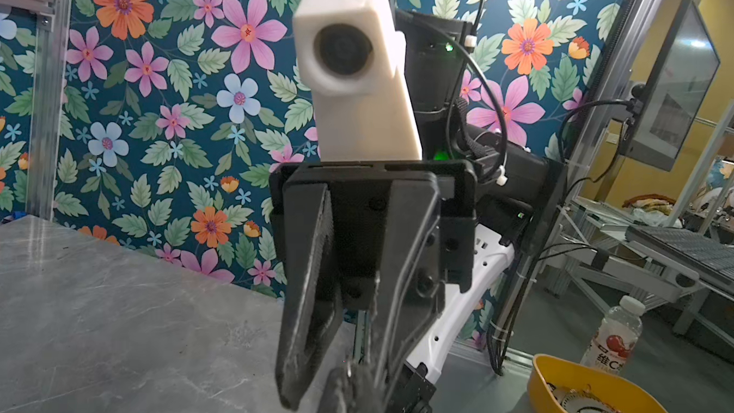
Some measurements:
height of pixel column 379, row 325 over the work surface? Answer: Roughly 37.3cm.
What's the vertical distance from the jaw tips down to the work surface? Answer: Roughly 37.2cm.
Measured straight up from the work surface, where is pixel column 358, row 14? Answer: Roughly 46.0cm.
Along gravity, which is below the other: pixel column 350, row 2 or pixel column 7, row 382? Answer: Pixel column 7, row 382.
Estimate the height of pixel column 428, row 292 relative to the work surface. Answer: Roughly 36.4cm.
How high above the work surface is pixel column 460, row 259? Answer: Roughly 37.4cm.
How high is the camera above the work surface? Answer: Roughly 44.4cm.
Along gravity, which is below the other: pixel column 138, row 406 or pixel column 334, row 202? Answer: Pixel column 138, row 406.
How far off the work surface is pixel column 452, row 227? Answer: Roughly 38.8cm.
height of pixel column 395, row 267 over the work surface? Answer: Roughly 38.4cm.
